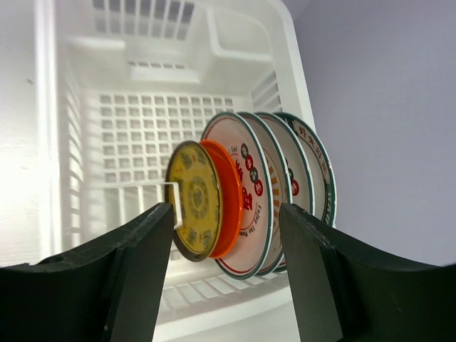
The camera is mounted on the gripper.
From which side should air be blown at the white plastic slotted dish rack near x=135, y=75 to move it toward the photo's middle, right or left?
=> left
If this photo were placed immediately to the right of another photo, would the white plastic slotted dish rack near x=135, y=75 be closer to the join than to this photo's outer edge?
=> yes
